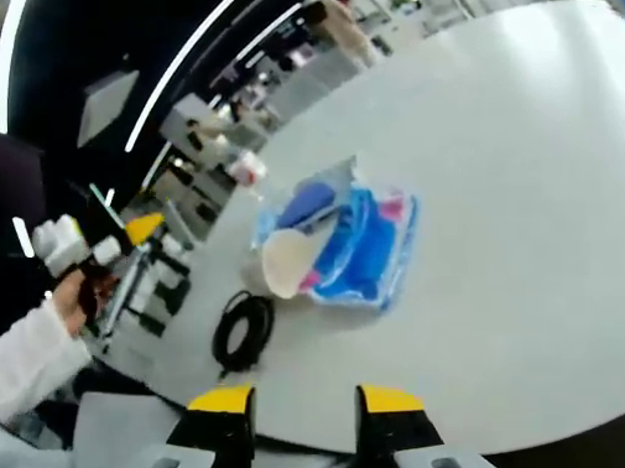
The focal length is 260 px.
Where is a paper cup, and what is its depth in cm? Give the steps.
Pixel: (285, 261)
Opposite edges: (269, 291), (299, 232)
Span in the image = √((299 - 269)² + (291 - 232)²) = 66 px
True span ≈ 7.3 cm
Distance from the camera = focal length · true span / span in the image = 260 · 7.3 / 66 = 28.8 cm
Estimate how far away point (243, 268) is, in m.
0.315
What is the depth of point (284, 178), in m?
0.583
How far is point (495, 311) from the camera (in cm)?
13.5
